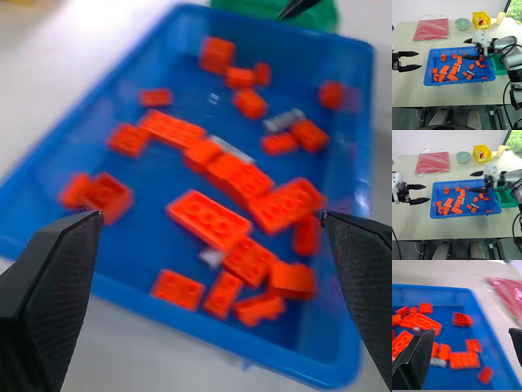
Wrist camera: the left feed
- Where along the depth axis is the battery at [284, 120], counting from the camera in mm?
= 323
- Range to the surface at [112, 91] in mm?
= 283
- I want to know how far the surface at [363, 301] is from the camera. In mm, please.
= 81
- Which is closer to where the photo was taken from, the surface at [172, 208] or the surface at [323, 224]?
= surface at [323, 224]
